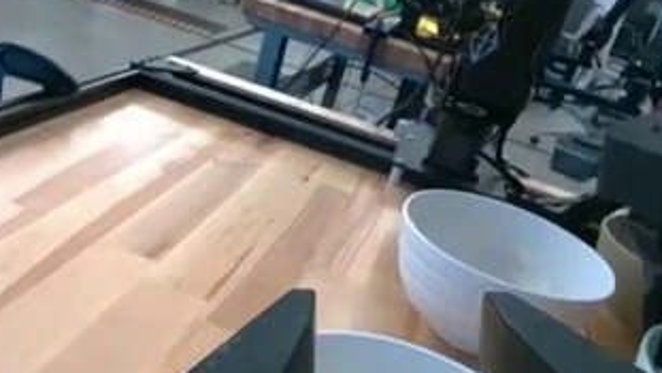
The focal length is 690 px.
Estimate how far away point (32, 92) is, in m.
0.63
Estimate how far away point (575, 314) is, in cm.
41.6
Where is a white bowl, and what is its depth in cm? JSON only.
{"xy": [482, 246], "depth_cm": 53.2}
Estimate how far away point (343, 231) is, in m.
0.59
